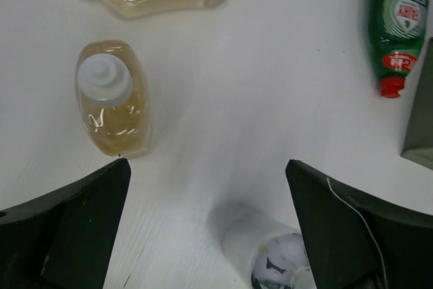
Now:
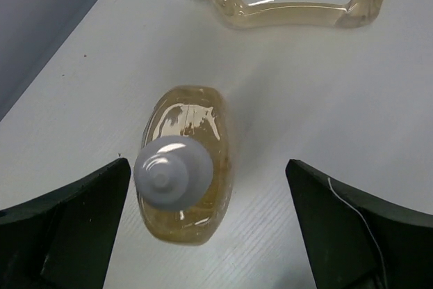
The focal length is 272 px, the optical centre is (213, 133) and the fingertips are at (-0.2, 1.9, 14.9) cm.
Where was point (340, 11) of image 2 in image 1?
out of view
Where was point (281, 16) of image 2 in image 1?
[159, 4]
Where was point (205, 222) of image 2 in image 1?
[134, 132]
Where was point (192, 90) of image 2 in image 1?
[103, 42]
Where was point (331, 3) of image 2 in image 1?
out of view
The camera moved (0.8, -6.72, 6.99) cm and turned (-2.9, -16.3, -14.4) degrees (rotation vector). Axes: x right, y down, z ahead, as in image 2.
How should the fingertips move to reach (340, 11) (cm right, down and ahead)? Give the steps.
Same point in image 1: out of view, so can't triangulate
Depth ≈ 25.2 cm
Right of the camera ≈ 11.9 cm
Down from the camera ≈ -11.4 cm
From the fingertips = (right, down, depth) − fingertips = (11.9, -11.4, 25.2) − (-0.2, 1.9, 14.9) = (12.1, -13.3, 10.3) cm
Is that point where the fingertips would close? no
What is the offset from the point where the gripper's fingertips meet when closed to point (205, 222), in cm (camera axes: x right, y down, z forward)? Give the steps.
Same point in image 1: (134, 132)
Lens distortion: small
Without the rotation = (134, 132) rotated by (2.9, 16.3, 14.4) degrees = (217, 109)
Disparity in y = 109 − 222 = -113 px
Pixels from centre = 109 − 133 = -24 px
Depth = (focal length × move down − pixels from centre × move ahead) / disparity = (272 × (-6.72) − (-24) × 6.99) / (-113) = (-1827.84 − (-167.76)) / (-113) = -1660.08 / (-113) = 14.7 cm
Right of the camera = (x − centre x) × depth / focal length = (205 − 213) × 14.7 / 272 = -0.4 cm
Down from the camera = (y − centre y) × depth / focal length = (222 − 133) × 14.7 / 272 = 4.8 cm
From the fingertips = (right, down, depth) − fingertips = (-0.4, 4.8, 14.7) − (-0.2, 1.9, 14.9) = (-0.2, 2.9, -0.2) cm
Is that point where the fingertips would close? maybe
